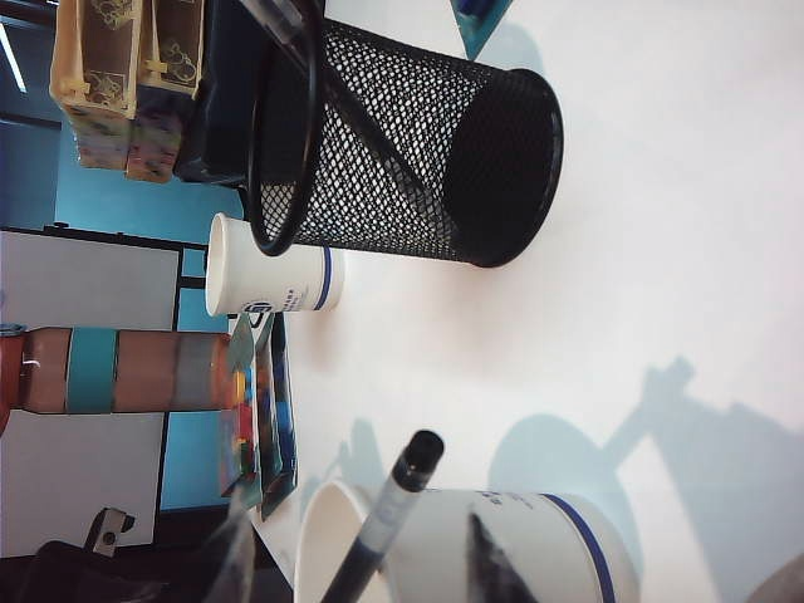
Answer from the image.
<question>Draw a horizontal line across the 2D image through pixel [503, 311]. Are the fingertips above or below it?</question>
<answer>In the 2D image, the fingertips are below pixel [503, 311].</answer>
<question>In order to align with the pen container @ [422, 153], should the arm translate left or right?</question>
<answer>Easy: right.</answer>
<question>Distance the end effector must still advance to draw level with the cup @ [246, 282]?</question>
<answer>26.1 centimeters along the approach axis.</answer>
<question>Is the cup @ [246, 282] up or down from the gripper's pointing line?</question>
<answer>It's down in the gripper's frame.</answer>
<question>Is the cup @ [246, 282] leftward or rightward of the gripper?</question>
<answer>Left, judging by the image.</answer>
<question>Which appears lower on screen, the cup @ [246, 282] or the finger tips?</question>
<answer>In the photo, the finger tips appear lower than the cup @ [246, 282].</answer>
